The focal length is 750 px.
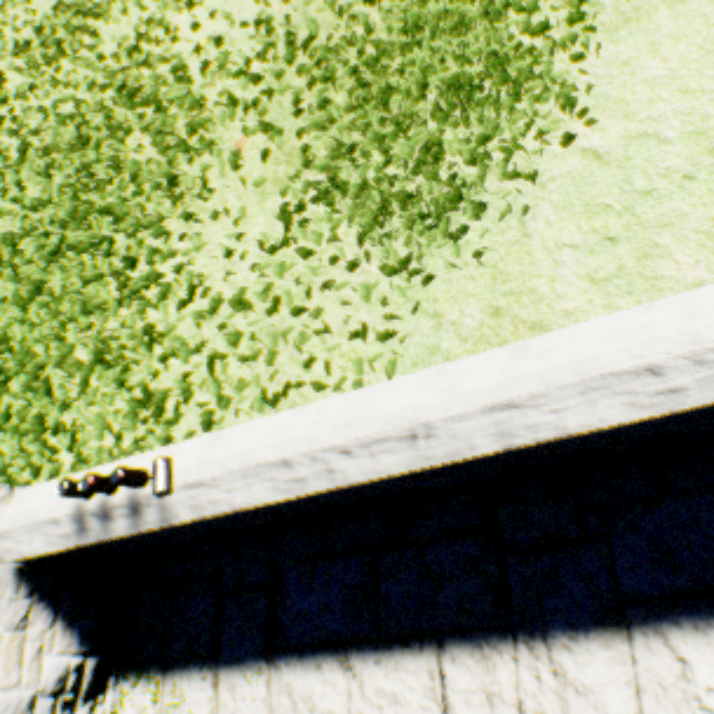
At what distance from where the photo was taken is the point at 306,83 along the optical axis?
5.27 metres

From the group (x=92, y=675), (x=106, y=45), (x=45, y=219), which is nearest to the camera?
(x=92, y=675)

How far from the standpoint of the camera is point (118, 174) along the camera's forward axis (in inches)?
262

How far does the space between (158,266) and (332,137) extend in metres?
1.77

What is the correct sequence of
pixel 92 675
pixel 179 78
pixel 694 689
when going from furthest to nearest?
1. pixel 179 78
2. pixel 92 675
3. pixel 694 689

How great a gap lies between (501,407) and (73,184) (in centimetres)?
568

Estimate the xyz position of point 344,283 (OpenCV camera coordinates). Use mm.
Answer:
(-51, -460, 4407)

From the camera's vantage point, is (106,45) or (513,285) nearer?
(513,285)

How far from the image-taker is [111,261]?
6161 mm

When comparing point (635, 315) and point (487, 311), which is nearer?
point (635, 315)

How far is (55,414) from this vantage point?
6043mm

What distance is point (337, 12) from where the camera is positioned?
521cm

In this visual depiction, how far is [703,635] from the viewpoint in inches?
108

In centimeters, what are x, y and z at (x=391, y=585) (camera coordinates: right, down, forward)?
(19, 102, 372)

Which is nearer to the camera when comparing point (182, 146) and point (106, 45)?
point (182, 146)

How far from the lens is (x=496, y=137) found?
396 cm

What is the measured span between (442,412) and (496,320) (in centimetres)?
115

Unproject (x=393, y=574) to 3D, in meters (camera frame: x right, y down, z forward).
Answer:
(0.20, 0.97, 3.72)

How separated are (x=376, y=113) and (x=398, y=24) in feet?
2.10

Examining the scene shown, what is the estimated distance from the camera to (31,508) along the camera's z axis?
4251 millimetres

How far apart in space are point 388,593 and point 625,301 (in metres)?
1.73

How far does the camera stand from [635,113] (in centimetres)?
342

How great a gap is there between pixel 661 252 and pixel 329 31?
10.6 ft
